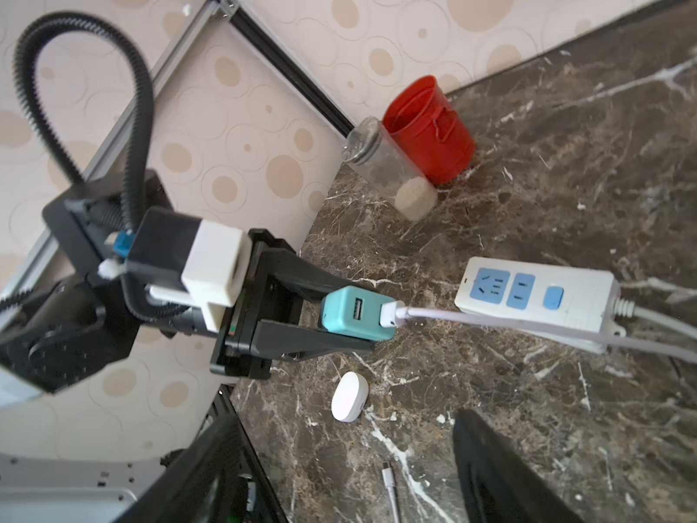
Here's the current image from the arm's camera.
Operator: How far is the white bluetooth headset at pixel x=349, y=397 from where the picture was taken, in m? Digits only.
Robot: 0.385
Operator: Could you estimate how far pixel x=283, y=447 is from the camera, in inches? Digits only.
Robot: 18.7
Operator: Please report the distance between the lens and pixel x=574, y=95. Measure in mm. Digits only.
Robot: 365
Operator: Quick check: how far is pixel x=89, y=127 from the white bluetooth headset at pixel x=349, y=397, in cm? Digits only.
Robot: 65.9
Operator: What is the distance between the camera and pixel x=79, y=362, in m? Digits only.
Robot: 0.219
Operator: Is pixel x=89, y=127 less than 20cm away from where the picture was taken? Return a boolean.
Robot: False
